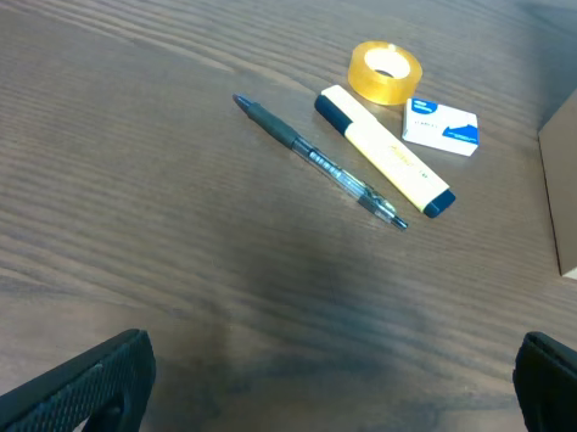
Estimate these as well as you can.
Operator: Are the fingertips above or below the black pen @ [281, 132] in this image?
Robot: Below.
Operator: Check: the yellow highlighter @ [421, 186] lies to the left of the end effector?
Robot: No
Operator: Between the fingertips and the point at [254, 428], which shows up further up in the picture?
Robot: The fingertips.
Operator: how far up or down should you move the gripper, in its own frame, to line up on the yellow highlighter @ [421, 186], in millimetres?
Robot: Down: 22 mm.
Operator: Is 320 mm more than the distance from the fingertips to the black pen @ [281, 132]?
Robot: Yes
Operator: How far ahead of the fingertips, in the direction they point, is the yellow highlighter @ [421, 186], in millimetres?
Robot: Roughly 159 mm.
